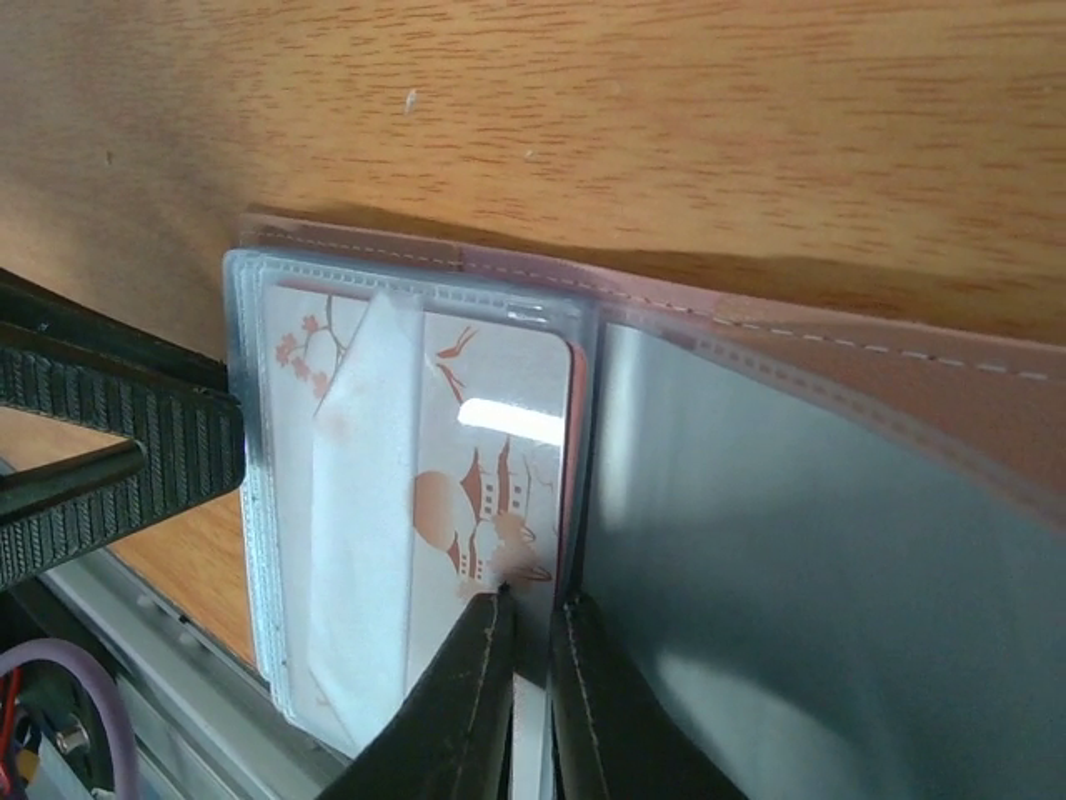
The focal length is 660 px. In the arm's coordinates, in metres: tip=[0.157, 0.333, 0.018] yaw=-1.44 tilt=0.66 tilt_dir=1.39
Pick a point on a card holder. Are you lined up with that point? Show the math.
Card holder: at (823, 559)
Going straight down, the gripper lands at: (532, 627)
Offset right in the image ≈ 0.036 m
Offset up in the image ≈ 0.020 m
Image right, in the arm's axes = (cos(yaw), sin(yaw)) = (cos(-1.44), sin(-1.44)) = (0.130, -0.991)
Image up, in the arm's axes = (-sin(yaw), cos(yaw)) = (0.991, 0.130)
Move = offset right × image right + offset up × image up = 0.036 × (0.130, -0.991) + 0.020 × (0.991, 0.130) = (0.025, -0.033) m
New position = tip + move = (0.157, 0.333) + (0.025, -0.033) = (0.182, 0.300) m
Length of the move = √(0.025² + (-0.033)²) = 0.041 m
Lined up (within 0.02 m)? 0.041 ≥ 0.02, so no
